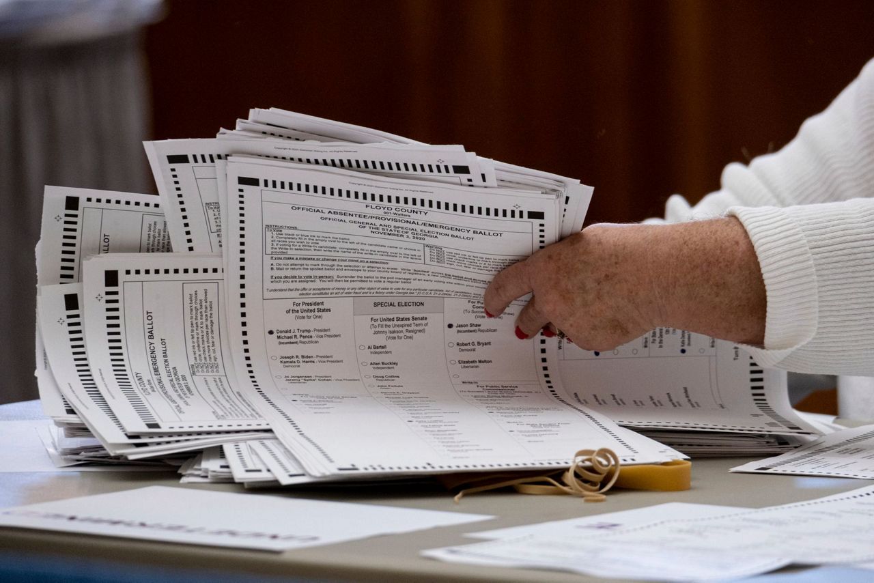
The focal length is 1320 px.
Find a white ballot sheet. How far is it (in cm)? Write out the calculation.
Location: (393, 324)
Endpoints: (229, 202), (666, 457)
Apparent size = sqrt((666 - 229)^2 + (457 - 202)^2) = 506 px
Actual size: about 33.6 cm
Distance = focal length * actual size / apparent size = 1320 * 33.6 / 506 = 87.7 cm
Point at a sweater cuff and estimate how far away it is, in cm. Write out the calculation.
Location: (781, 281)
Endpoints: (771, 206), (792, 351)
Apparent size = sqrt((792 - 771)^2 + (351 - 206)^2) = 147 px
Actual size: about 9.3 cm
Distance = focal length * actual size / apparent size = 1320 * 9.3 / 147 = 83.5 cm
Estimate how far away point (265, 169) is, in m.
0.870
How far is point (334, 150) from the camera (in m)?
0.870
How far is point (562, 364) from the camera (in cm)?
93.2
